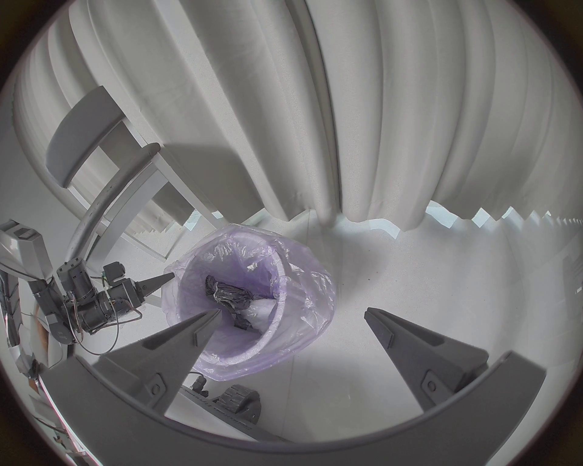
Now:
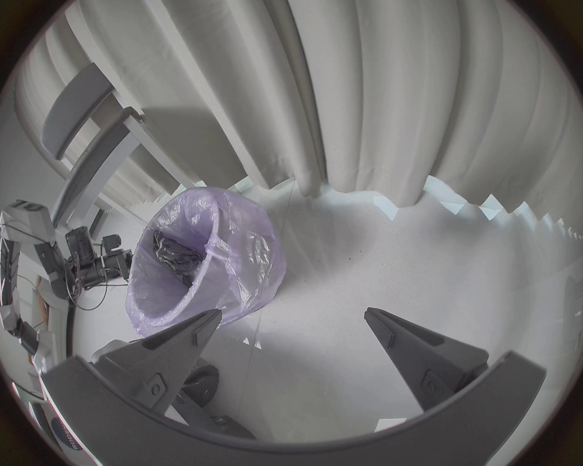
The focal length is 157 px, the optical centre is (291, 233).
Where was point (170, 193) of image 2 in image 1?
[181, 223]
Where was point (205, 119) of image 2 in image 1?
[227, 157]
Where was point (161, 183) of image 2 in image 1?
[172, 214]
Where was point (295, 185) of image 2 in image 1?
[310, 215]
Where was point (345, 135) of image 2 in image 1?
[363, 177]
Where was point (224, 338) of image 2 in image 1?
hidden
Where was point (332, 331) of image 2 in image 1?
[362, 342]
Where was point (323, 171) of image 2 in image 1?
[338, 203]
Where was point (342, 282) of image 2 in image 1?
[366, 300]
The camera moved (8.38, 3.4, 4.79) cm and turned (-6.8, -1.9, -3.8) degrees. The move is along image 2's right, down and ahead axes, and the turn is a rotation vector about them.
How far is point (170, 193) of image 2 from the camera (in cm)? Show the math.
Same point in image 1: (181, 223)
Lens distortion: too large to triangulate
Depth by eye: about 71.3 cm
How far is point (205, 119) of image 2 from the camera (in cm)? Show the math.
Same point in image 1: (227, 157)
Lens distortion: too large to triangulate
Depth by eye: about 35.9 cm
